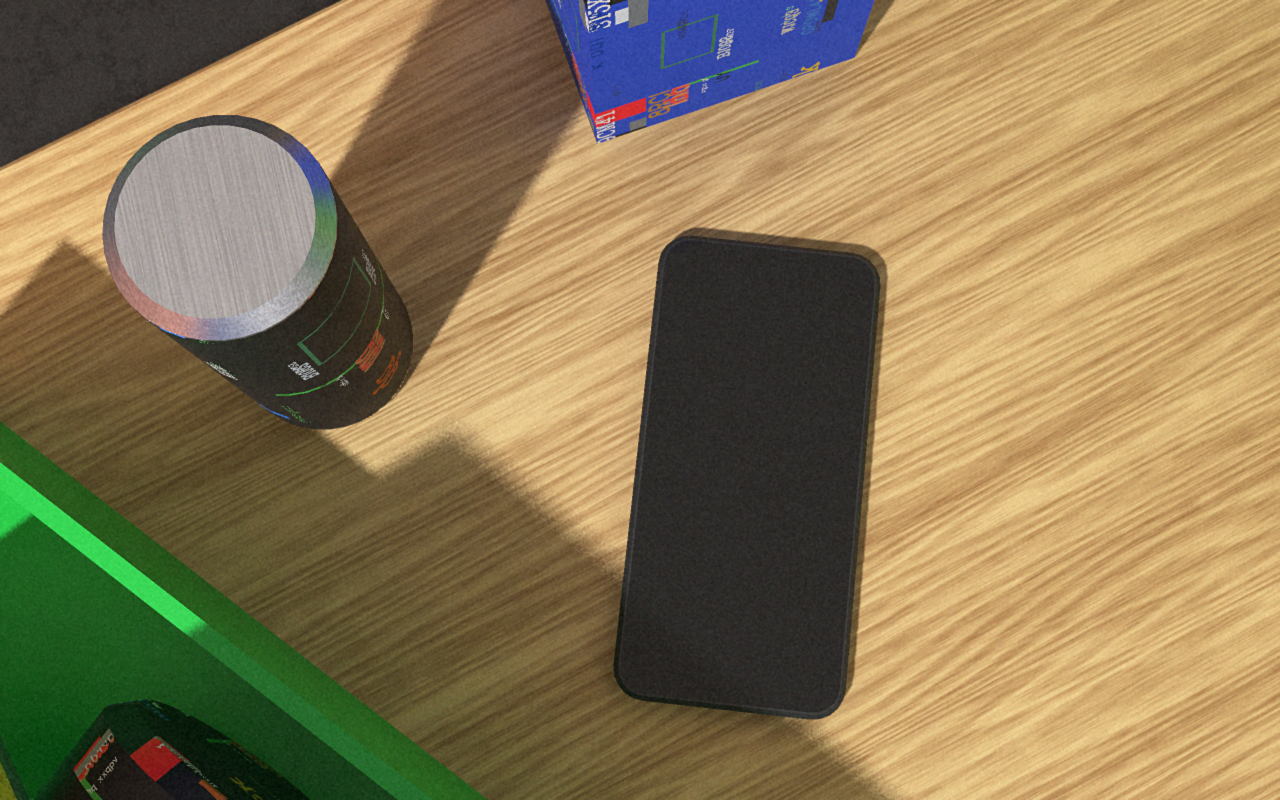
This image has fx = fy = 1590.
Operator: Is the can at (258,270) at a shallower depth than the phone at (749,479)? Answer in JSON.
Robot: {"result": true}
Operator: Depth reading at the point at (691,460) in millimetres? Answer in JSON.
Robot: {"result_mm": 474}
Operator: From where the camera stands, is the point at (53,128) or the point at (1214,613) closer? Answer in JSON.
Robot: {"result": "point at (1214,613)"}
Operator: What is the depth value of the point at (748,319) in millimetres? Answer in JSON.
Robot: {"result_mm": 482}
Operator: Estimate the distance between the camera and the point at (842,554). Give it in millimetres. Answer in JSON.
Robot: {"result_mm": 470}
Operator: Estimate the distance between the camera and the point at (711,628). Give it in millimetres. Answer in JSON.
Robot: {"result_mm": 466}
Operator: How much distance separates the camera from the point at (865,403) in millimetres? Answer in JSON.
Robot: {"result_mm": 478}
